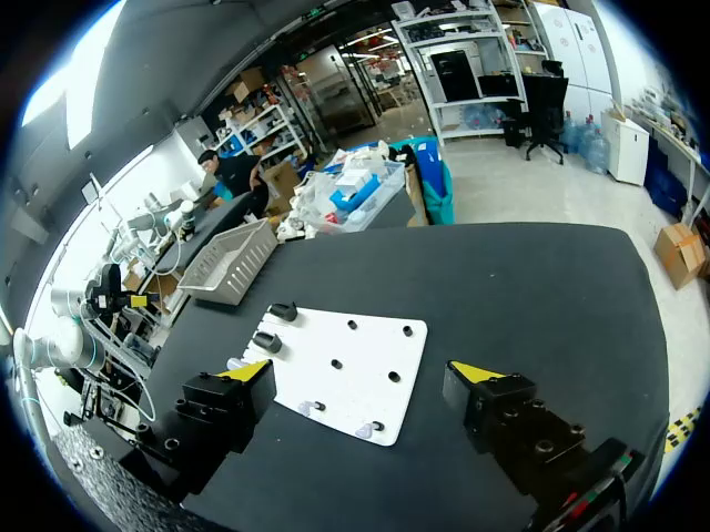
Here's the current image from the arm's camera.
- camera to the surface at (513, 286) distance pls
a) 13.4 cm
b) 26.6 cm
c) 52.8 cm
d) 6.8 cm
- b
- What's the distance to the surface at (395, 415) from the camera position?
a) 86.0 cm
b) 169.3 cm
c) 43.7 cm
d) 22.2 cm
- d
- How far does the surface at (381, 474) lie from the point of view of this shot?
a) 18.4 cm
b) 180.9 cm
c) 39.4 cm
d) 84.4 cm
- a
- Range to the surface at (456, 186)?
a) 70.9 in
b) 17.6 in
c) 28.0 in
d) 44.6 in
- a
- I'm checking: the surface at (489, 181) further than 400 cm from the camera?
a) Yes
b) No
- b
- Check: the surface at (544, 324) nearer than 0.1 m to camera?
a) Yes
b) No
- b
